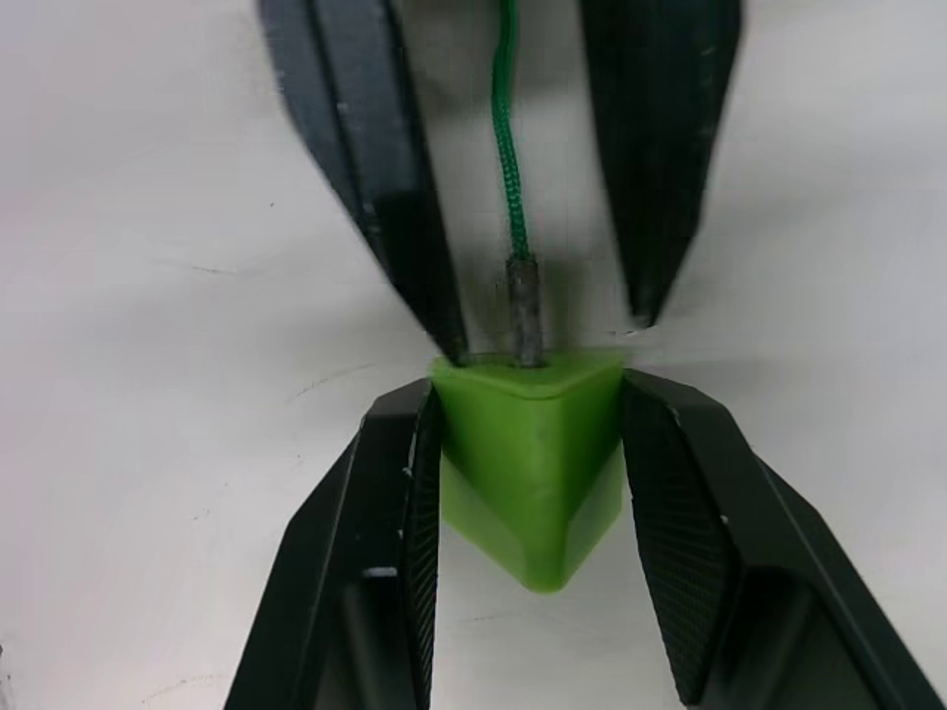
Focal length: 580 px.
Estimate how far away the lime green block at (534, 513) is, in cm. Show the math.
Physical size ≈ 3.2 cm
Edges: (527, 371), (539, 591)
Apparent size = sqrt((539 - 527)^2 + (591 - 371)^2) = 220 px
Depth = focal length * physical size / apparent size = 580 * 3.2 / 220 = 8.4 cm
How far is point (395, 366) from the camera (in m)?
0.102
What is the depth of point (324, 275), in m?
0.103
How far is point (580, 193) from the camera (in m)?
0.101
